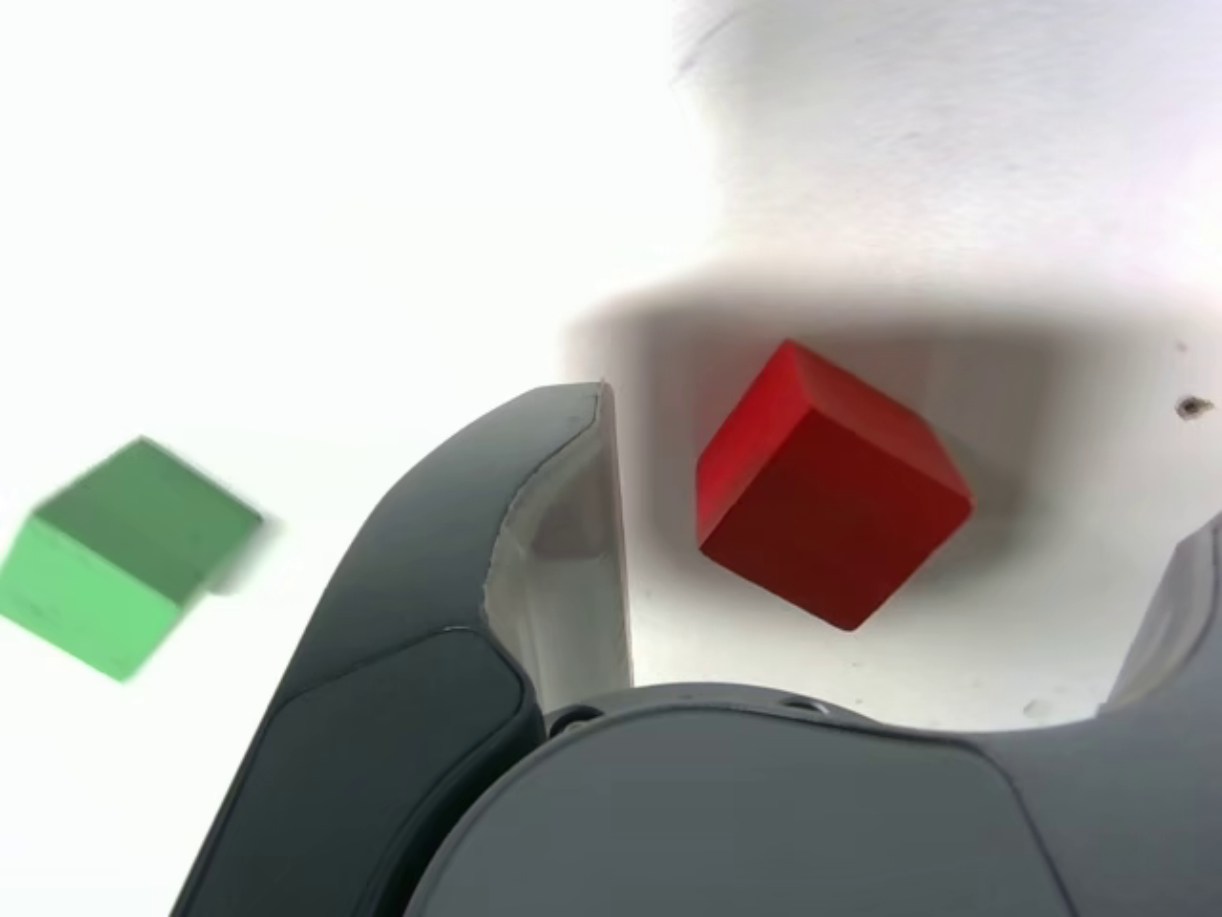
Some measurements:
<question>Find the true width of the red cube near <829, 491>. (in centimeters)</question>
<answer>It's about 5.4 centimeters across.</answer>
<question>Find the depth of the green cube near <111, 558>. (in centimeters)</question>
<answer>Around 17.8 centimeters.</answer>
